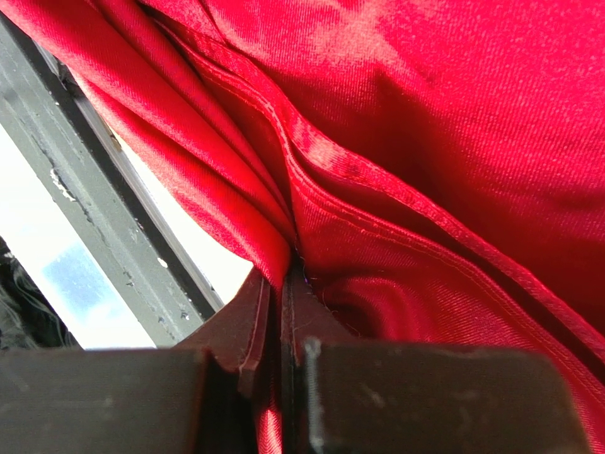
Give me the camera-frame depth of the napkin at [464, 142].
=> 0.090 meters
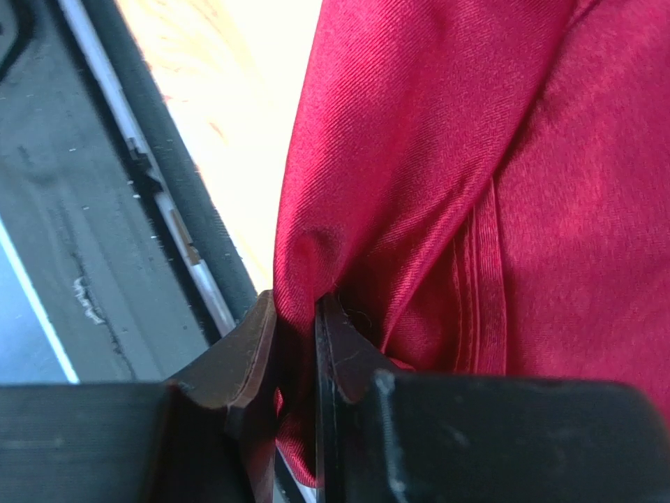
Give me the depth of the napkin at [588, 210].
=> 0.122 meters
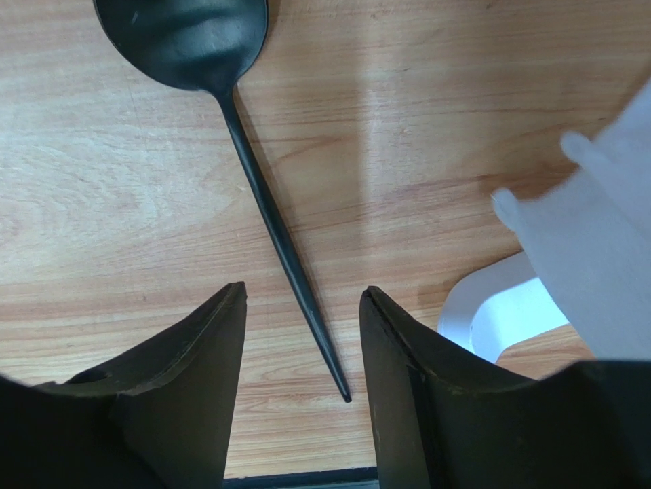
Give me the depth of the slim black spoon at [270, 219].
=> 0.171 meters
